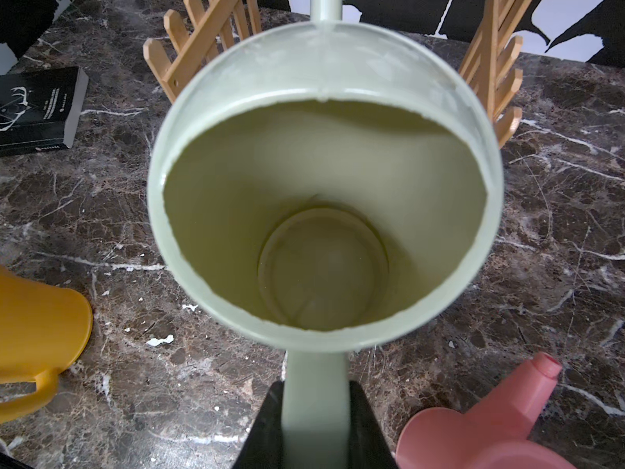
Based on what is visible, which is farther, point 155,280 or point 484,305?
point 155,280

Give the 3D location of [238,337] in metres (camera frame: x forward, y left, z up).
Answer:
(0.293, 0.083, -0.108)

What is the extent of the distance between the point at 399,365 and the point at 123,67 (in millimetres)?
607

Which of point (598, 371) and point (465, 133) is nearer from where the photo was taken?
point (465, 133)

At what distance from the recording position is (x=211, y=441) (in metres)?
0.259

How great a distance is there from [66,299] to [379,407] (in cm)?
35.4

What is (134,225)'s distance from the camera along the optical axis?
0.349m

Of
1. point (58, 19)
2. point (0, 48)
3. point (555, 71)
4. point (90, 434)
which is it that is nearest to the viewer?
point (90, 434)

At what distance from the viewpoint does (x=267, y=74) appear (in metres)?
0.062

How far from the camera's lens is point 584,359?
0.910ft

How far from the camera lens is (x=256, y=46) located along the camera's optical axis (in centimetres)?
7.2

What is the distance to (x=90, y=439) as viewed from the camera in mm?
262

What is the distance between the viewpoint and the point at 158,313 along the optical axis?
1.005 ft

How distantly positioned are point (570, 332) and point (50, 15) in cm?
98.8

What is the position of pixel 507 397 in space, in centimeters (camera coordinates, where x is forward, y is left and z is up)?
(18.8, -14.2, -11.0)

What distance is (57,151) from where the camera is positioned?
1.304ft

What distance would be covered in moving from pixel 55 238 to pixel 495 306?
55.6cm

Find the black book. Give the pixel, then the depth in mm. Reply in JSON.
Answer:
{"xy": [10, 109], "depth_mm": 411}
